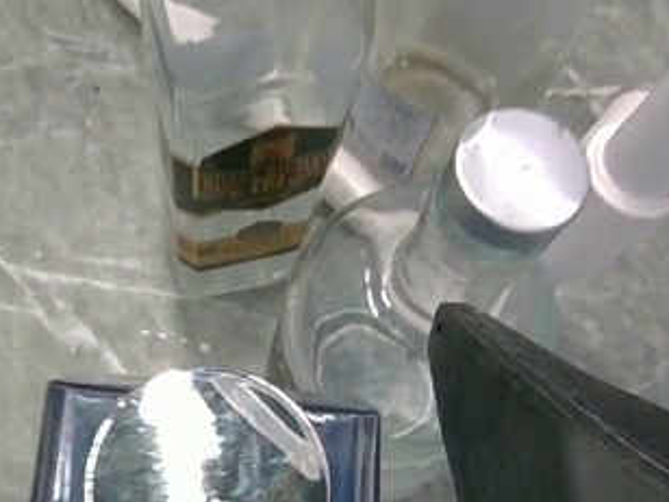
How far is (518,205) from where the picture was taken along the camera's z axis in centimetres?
23.0

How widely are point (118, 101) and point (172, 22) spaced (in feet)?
0.72

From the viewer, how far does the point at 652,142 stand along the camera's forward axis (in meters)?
0.29

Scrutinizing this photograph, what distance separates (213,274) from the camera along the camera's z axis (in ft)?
1.42

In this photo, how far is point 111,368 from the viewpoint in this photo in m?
0.44

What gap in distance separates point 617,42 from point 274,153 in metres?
0.30

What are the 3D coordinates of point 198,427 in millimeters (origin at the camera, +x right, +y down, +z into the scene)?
(-18, 23, 125)

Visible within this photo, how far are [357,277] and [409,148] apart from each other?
0.445ft

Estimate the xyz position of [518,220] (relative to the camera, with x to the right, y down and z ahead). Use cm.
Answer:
(4.1, -0.7, 22.8)

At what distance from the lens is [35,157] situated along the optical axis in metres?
0.47

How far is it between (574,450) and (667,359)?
40.9cm

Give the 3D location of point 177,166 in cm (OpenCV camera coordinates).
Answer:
(-5.7, -3.0, 33.2)

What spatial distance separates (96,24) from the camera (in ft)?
1.68

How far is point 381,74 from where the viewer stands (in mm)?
413

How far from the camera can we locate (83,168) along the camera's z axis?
0.48m

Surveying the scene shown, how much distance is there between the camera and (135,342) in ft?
1.47
